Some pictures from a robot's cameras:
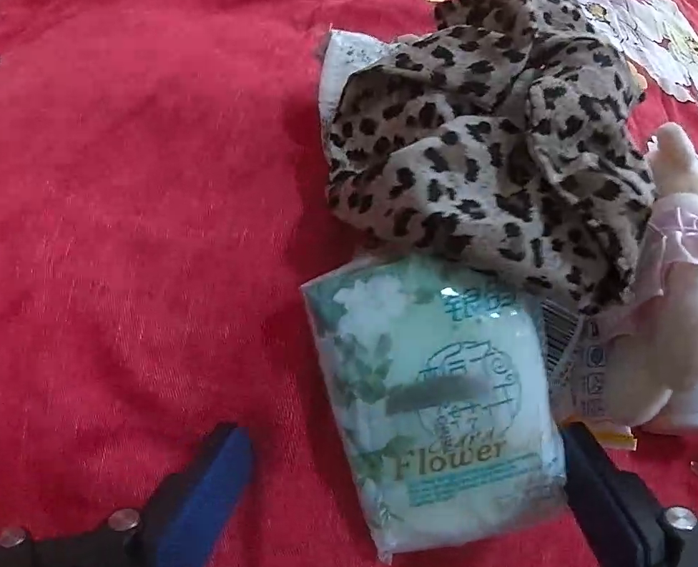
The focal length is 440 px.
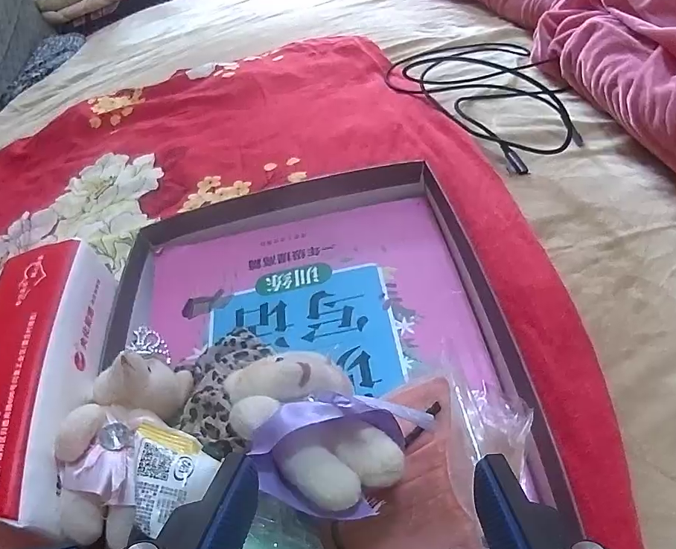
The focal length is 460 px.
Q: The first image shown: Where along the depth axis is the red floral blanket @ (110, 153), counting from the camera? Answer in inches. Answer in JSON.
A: {"estimate_in": 5.0}
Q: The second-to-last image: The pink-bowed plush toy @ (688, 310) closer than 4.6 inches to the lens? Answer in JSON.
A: {"estimate": true}
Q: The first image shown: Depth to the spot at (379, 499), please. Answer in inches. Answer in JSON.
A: {"estimate_in": 3.8}
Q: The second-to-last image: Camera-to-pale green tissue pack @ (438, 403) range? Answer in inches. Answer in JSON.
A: {"estimate_in": 3.7}
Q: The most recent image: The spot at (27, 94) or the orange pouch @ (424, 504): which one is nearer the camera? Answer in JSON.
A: {"estimate": "orange pouch @ (424, 504)"}
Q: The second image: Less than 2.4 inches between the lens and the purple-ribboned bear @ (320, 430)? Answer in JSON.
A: {"estimate": false}
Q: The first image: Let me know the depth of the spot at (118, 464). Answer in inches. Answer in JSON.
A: {"estimate_in": 3.9}
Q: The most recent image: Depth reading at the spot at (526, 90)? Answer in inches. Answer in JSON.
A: {"estimate_in": 19.3}
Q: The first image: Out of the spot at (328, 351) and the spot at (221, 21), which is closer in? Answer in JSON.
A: {"estimate": "spot at (328, 351)"}
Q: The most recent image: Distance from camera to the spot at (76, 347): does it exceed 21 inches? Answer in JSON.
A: {"estimate": false}
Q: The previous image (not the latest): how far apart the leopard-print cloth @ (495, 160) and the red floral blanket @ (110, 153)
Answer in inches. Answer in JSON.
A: {"estimate_in": 4.7}
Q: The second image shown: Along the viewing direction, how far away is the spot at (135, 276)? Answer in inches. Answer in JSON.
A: {"estimate_in": 12.2}
